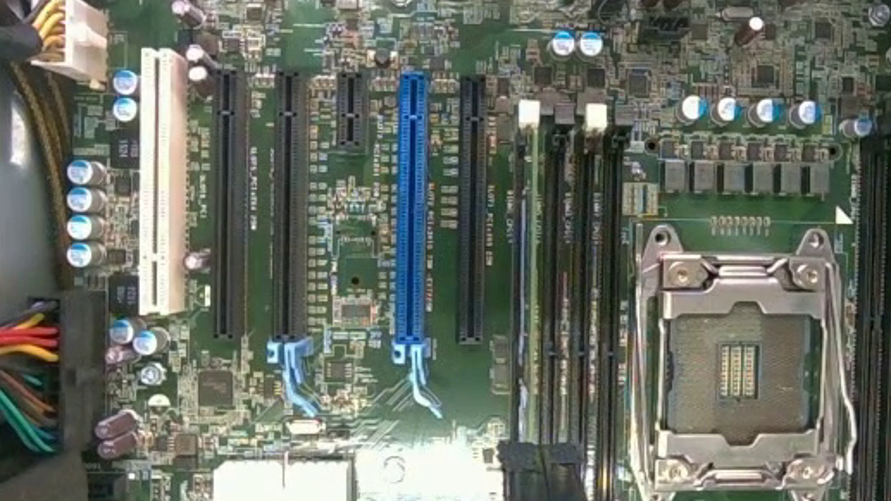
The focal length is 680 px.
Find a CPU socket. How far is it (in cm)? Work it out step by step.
Location: (741, 400)
Endpoints: (741, 253), (741, 488)
Span in pixels = 488 − 253 = 235 px
Real span ≈ 8.3 cm
Depth = focal length × real span ÷ span in pixels = 680 × 8.3 ÷ 235 = 24.0 cm
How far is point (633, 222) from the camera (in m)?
0.241
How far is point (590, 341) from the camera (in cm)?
24.0
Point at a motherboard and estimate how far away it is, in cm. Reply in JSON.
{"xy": [438, 217], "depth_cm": 23.8}
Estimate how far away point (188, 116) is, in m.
0.231
